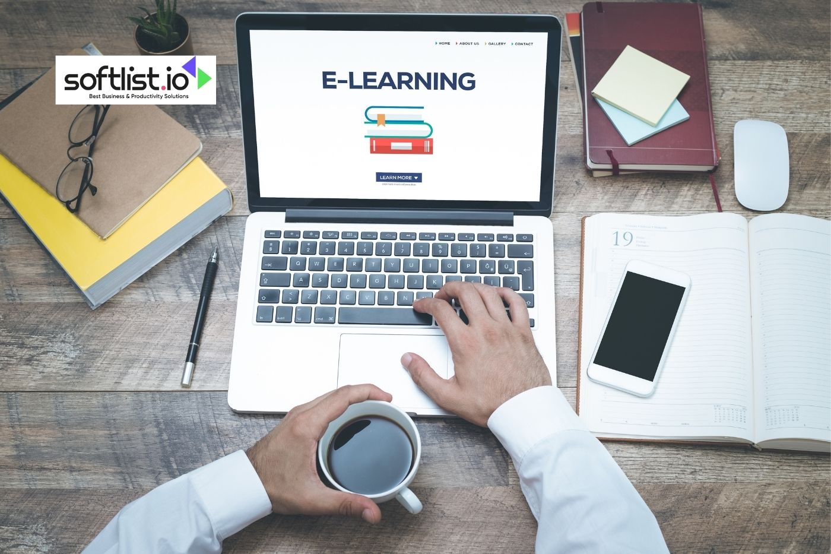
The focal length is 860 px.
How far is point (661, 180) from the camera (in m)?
0.927
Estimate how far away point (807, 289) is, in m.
0.856
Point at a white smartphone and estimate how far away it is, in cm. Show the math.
Pixel: (640, 328)
Endpoints: (617, 388), (663, 268)
Span in pixels = √((663 - 617)² + (388 - 268)²) = 129 px
Real span ≈ 12.6 cm
Distance from the camera = focal length × real span / span in pixels = 860 × 12.6 / 129 = 84.0 cm
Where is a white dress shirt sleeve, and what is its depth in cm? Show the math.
Pixel: (571, 479)
Endpoints: (509, 401), (639, 552)
Span in pixels = √((639 - 509)² + (552 - 401)²) = 199 px
Real span ≈ 17.6 cm
Distance from the camera = focal length × real span / span in pixels = 860 × 17.6 / 199 = 76.1 cm
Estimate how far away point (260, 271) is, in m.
0.868
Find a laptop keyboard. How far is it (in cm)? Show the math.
Pixel: (380, 274)
Endpoints: (261, 284), (533, 262)
Span in pixels = √((533 - 261)² + (284 - 262)²) = 273 px
Real span ≈ 27.4 cm
Distance from the camera = focal length × real span / span in pixels = 860 × 27.4 / 273 = 86.3 cm
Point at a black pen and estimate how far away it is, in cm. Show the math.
Pixel: (200, 316)
Endpoints: (184, 386), (217, 246)
Span in pixels = √((217 - 184)² + (386 - 246)²) = 144 px
Real span ≈ 14.4 cm
Distance from the camera = focal length × real span / span in pixels = 860 × 14.4 / 144 = 86.0 cm
